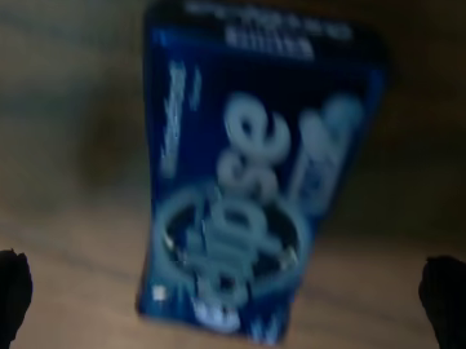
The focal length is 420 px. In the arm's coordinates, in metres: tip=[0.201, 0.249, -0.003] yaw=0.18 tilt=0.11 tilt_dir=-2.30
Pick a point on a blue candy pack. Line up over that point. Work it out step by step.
Blue candy pack: at (258, 211)
Spot straight below the gripper: (231, 255)
Gap right in the image ≈ 0.006 m
Gap up in the image ≈ 0.018 m
Image right, in the arm's axes = (cos(yaw), sin(yaw)) = (cos(0.18), sin(0.18)) = (0.984, 0.179)
Image up, in the arm's axes = (-sin(yaw), cos(yaw)) = (-0.179, 0.984)
Move = gap right × image right + gap up × image up = 0.006 × (0.984, 0.179) + 0.018 × (-0.179, 0.984) = (0.003, 0.019) m
Goal = tip + move = (0.201, 0.249) + (0.003, 0.019) = (0.204, 0.268) m
Length of the move = √(0.003² + 0.019²) = 0.019 m
Lined up before moving (within 0.02 m)? 0.019 < 0.02, so yes
